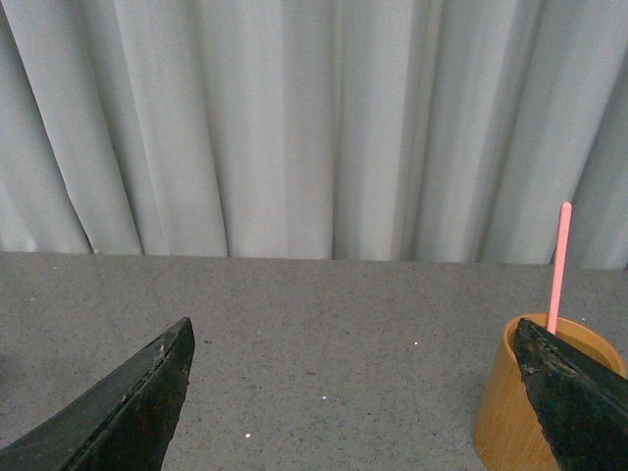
Input: Please report the distance between the lens and the chopstick at 558,268. A rough figure will do.
Output: 31 cm, roughly.
Input: Need to know the nearer one: pixel 503,30 or pixel 547,231.
Output: pixel 503,30
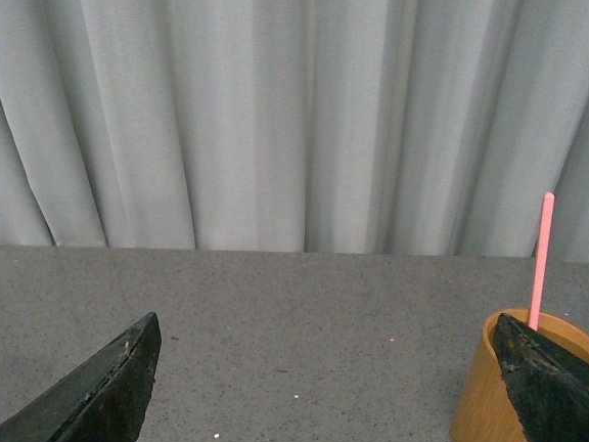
Input: Please report the distance between the lens and pixel 68,244. A rough figure will do.
Output: 64 cm, roughly.
Input: Need to know the nearer one: pixel 331,225 or pixel 445,114.
Output: pixel 445,114
